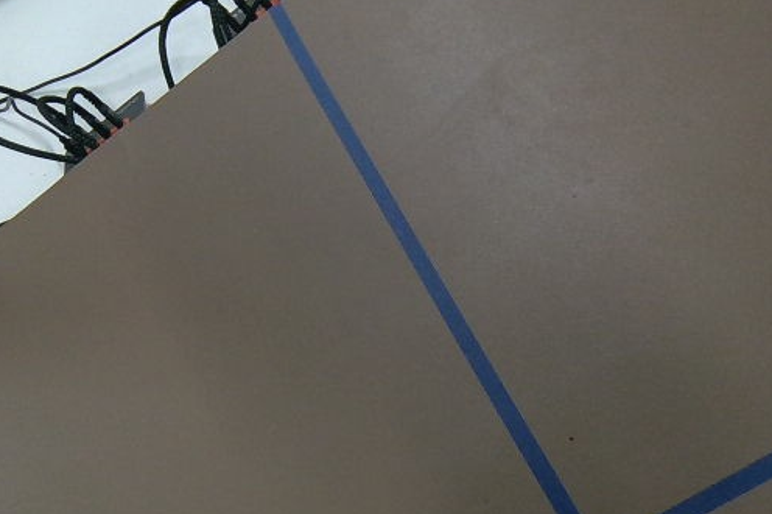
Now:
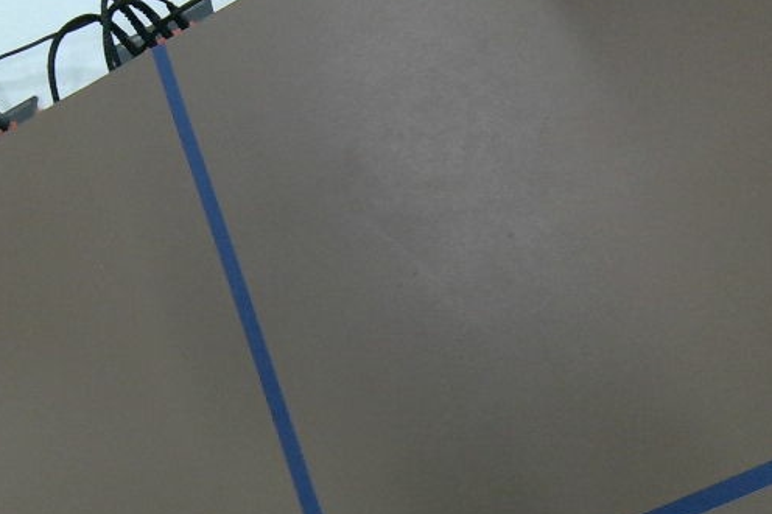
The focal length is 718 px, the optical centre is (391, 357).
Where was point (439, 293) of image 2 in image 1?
[621, 194]
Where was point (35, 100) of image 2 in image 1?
[141, 95]
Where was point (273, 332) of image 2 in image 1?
[448, 265]
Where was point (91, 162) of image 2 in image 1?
[227, 132]
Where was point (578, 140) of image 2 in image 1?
[747, 10]
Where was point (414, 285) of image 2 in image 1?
[592, 191]
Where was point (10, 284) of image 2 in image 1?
[167, 265]
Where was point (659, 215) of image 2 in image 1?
out of view
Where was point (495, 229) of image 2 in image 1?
[671, 118]
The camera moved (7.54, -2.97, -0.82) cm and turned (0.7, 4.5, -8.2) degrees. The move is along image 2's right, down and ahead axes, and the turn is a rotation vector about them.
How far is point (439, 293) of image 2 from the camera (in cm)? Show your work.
Same point in image 1: (621, 194)
Lens distortion: small
Corrected for the turn = (621, 194) rotated by (-0.7, -4.5, 8.2) degrees = (579, 236)
Parallax in x = 579 − 439 = 140 px
Pixels from centre = 579 − 391 = 188 px
Depth = (focal length × move right − pixels from centre × move ahead) / parallax = (718 × 7.54 − 188 × (-0.82)) / 140 = (5413.72 − (-154.16)) / 140 = 5567.88 / 140 = 39.8 cm
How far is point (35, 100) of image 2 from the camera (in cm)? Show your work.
Same point in image 1: (141, 95)
Lens distortion: small
Corrected for the turn = (141, 95) rotated by (-0.7, -4.5, 8.2) degrees = (118, 60)
Parallax in x = 118 − 35 = 83 px
Pixels from centre = 118 − 391 = -273 px
Depth = (focal length × move right − pixels from centre × move ahead) / parallax = (718 × 7.54 − (-273) × (-0.82)) / 83 = (5413.72 − 223.86) / 83 = 5189.86 / 83 = 62.5 cm
